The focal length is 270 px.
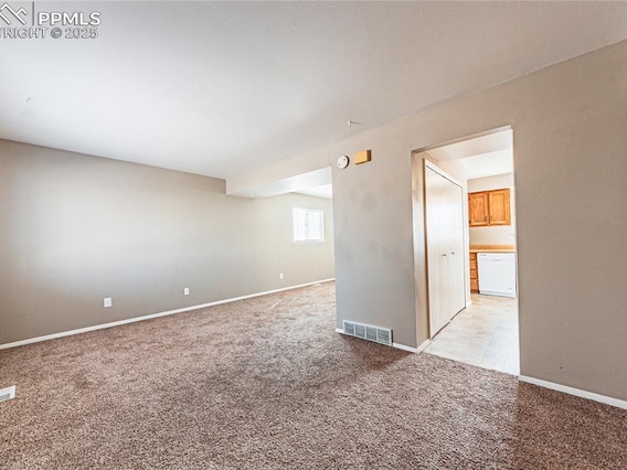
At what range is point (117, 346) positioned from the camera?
3097mm

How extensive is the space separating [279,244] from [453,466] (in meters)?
5.28

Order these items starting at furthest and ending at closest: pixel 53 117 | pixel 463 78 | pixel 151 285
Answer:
1. pixel 151 285
2. pixel 53 117
3. pixel 463 78

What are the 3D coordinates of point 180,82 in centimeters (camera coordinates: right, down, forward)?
(-104, -119, 211)

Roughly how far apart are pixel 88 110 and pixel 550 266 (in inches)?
162

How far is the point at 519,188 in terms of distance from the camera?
2106 mm

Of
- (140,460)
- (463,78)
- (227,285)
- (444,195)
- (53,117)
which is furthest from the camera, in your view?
(227,285)

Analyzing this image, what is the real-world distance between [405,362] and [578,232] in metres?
1.68

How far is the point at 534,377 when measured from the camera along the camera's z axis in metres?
2.04

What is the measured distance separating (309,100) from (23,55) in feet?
6.44

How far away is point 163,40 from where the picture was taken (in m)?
1.66

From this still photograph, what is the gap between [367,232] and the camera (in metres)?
3.08

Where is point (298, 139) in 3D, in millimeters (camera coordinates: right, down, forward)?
(-183, -1173, 3310)

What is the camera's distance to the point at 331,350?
2809 mm

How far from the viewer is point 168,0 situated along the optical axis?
138cm

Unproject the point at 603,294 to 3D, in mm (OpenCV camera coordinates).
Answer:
(1930, 393, 1778)

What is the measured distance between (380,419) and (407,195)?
6.44ft

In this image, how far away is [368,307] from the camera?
10.1ft

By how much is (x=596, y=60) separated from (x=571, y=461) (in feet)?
7.94

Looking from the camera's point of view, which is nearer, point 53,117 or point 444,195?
point 53,117

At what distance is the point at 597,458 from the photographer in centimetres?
134

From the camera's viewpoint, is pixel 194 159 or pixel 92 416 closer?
pixel 92 416

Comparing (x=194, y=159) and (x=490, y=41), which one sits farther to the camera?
(x=194, y=159)
